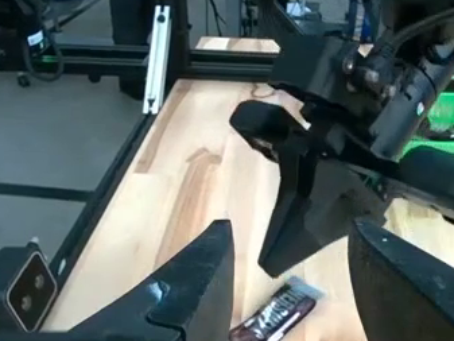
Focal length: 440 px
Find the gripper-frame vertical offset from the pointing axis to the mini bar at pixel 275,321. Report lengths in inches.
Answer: 6.2 inches down.
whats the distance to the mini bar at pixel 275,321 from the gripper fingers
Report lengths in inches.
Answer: 8.8 inches.
